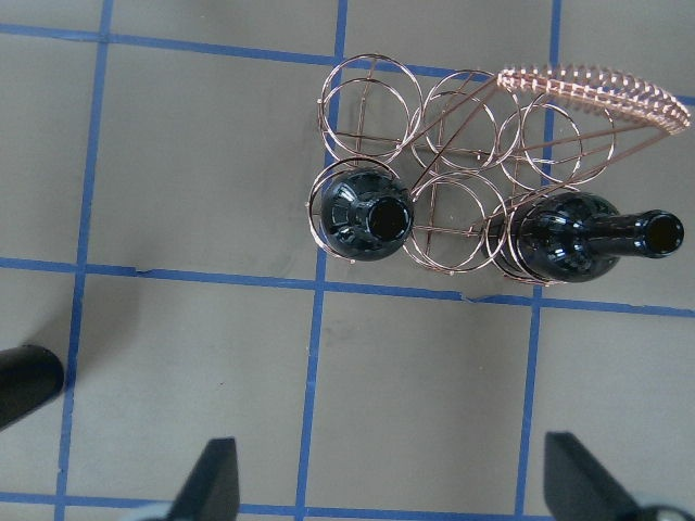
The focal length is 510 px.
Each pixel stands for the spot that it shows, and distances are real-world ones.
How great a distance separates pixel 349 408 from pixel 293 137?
0.294 metres

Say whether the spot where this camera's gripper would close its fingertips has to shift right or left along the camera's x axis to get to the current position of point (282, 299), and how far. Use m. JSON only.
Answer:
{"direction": "left", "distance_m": 0.082}

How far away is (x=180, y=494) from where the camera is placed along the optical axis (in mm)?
115

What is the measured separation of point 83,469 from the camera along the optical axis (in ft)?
1.697

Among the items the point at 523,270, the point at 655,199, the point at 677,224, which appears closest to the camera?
the point at 677,224

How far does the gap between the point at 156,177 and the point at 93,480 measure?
1.047ft

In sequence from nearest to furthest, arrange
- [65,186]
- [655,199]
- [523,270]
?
[523,270] → [65,186] → [655,199]

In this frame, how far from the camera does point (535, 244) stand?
1.334ft

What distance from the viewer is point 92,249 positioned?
51.9 centimetres

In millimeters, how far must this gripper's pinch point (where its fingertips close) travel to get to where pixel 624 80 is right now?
184

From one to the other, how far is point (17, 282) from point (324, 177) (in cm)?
33.1

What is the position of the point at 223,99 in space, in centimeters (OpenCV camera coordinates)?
(-13.3, -16.9, 52.9)

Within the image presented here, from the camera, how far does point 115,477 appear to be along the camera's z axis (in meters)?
0.519

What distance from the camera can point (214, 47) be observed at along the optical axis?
20.82 inches

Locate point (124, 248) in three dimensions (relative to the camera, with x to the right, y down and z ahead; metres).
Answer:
(-0.233, -0.013, 0.522)

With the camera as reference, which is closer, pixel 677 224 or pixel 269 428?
pixel 677 224

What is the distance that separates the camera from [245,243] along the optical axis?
1.741 feet

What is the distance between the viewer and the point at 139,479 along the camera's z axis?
0.521m

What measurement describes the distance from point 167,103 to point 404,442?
1.431ft

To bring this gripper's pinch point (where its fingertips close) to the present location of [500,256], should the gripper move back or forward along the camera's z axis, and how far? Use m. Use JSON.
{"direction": "forward", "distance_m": 0.320}

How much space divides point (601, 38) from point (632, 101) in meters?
0.413

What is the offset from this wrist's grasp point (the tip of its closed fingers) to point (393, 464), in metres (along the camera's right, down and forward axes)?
(0.035, 0.160, 0.381)

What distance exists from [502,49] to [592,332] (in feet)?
1.076

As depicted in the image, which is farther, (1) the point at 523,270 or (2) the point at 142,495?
(2) the point at 142,495

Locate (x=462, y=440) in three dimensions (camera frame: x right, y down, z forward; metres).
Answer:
(0.122, 0.194, 0.547)

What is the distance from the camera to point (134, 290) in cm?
52.2

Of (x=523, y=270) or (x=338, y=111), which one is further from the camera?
(x=338, y=111)
